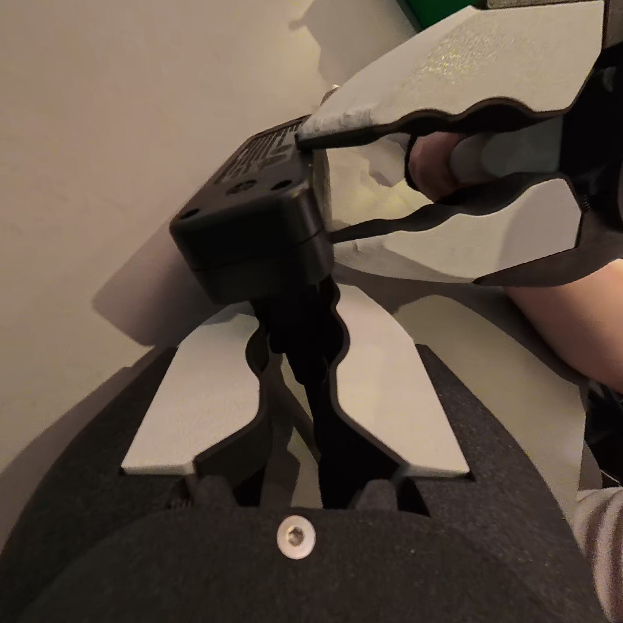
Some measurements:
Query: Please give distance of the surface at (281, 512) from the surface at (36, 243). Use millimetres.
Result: 125 mm
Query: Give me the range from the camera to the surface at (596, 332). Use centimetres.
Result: 28.3 cm
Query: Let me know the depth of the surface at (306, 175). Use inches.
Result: 3.1 in
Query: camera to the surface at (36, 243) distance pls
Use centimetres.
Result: 11.1 cm
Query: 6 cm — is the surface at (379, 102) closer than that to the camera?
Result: no
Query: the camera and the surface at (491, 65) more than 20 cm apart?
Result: no
